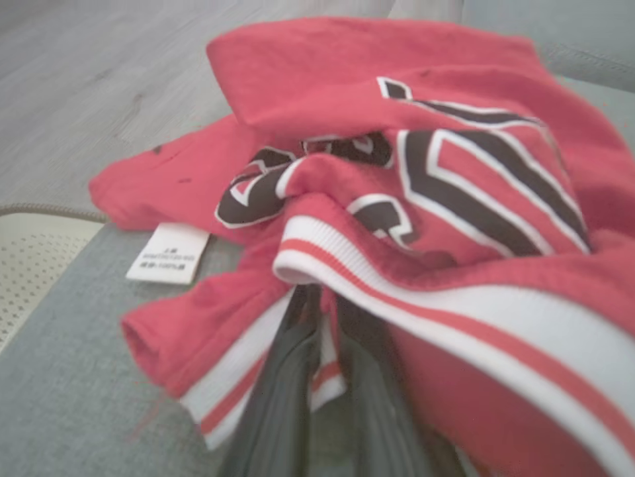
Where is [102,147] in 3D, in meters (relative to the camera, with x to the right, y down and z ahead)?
(-0.478, -0.203, 0.733)

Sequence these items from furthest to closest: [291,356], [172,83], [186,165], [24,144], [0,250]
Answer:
[172,83], [24,144], [0,250], [186,165], [291,356]

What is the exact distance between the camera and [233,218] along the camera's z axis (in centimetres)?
10.9

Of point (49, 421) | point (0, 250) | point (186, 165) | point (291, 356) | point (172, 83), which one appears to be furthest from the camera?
point (172, 83)

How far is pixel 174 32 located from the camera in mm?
1065

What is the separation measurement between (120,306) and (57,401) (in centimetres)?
3.7

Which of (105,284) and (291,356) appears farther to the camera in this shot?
(105,284)

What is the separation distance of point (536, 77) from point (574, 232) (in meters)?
0.07

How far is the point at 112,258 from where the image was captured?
14.6 cm

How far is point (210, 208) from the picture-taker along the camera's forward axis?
14.4 centimetres

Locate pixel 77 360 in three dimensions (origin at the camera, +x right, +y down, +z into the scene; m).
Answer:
(-0.088, 0.044, 0.116)

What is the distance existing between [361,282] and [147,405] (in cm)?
8.4

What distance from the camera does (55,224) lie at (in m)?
0.43

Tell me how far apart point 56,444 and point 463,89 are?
17.6 cm

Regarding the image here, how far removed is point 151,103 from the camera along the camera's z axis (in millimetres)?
834

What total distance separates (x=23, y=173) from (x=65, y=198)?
0.13m

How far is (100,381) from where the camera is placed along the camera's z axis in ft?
0.36

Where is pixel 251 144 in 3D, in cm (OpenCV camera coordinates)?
(-3.3, -4.7, 16.6)

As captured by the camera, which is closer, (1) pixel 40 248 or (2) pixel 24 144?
(1) pixel 40 248

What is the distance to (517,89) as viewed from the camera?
0.10 metres

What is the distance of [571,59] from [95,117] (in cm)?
93.8

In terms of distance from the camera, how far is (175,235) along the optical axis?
0.455 feet
